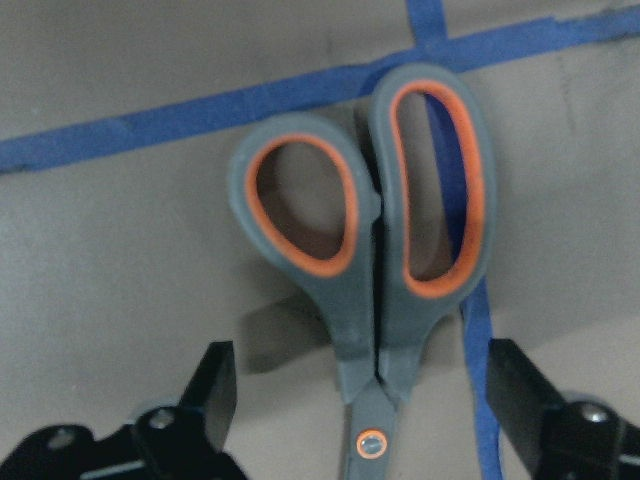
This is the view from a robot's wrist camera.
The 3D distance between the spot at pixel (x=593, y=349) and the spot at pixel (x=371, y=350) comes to 3 inches.
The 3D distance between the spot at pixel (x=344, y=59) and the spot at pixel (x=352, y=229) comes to 2 inches.
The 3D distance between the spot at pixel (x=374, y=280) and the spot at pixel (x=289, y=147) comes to 2 inches.
